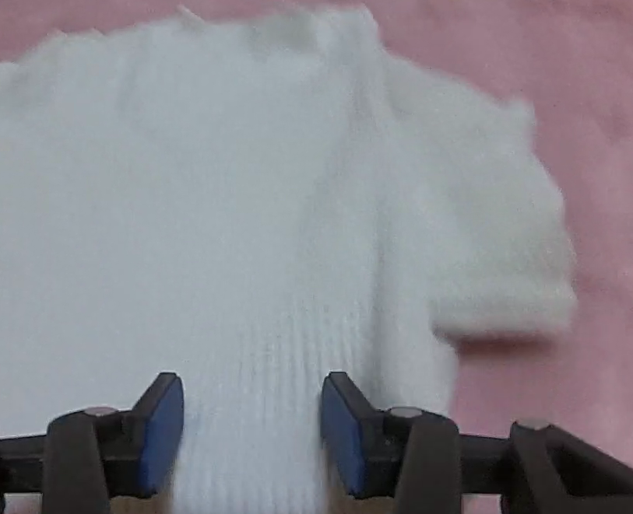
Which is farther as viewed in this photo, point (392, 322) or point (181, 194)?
point (181, 194)

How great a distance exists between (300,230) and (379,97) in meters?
0.08

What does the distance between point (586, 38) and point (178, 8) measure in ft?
0.94

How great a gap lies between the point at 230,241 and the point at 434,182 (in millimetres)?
76

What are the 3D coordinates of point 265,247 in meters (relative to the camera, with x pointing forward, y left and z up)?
(0.192, 0.017, 0.003)

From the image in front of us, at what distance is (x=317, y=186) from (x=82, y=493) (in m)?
0.16

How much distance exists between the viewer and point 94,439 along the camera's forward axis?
8.6 cm

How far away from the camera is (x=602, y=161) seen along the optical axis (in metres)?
0.25

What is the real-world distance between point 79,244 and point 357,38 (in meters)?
0.17

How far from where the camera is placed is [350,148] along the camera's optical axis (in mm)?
222

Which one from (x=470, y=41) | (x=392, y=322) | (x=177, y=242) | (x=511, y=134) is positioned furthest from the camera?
(x=470, y=41)

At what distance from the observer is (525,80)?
0.968 ft

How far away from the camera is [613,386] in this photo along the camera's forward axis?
0.572ft

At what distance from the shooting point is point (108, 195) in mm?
229

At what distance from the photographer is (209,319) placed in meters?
0.17

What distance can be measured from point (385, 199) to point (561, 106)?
5.67 inches

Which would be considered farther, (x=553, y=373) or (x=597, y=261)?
(x=597, y=261)

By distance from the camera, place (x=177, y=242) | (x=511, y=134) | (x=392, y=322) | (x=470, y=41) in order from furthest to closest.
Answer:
(x=470, y=41) > (x=511, y=134) > (x=177, y=242) > (x=392, y=322)

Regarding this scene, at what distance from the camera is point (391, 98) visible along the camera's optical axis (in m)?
0.24

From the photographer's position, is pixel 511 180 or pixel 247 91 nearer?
pixel 511 180

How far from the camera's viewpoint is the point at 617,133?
259 millimetres

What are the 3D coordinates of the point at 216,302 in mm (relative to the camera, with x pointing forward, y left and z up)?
(176, 31, -14)

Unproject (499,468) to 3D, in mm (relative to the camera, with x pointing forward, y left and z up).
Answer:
(89, -31, -35)
